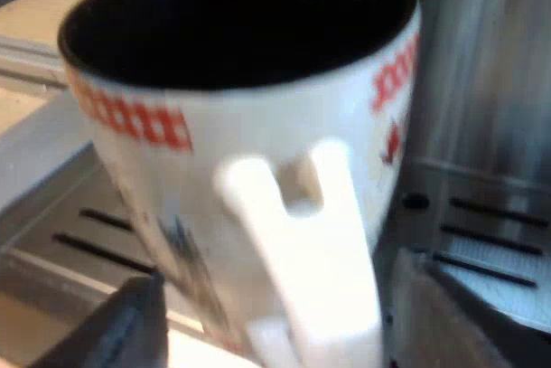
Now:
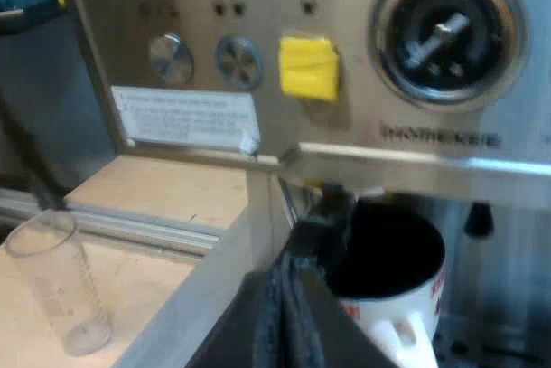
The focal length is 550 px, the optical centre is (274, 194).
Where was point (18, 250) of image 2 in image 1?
out of view
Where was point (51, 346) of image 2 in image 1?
out of view
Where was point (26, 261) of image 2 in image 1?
out of view
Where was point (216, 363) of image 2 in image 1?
on the gripper
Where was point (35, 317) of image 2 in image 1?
out of view
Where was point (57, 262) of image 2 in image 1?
out of view
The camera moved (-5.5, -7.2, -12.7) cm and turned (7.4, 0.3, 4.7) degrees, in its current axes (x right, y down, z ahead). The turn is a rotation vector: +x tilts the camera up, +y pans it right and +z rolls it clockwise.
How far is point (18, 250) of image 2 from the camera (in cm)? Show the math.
Same point in image 1: out of view, so can't triangulate
Estimated depth ≈ 44.7 cm
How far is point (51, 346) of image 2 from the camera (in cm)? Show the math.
Same point in image 1: out of view, so can't triangulate
Estimated depth ≈ 49.2 cm
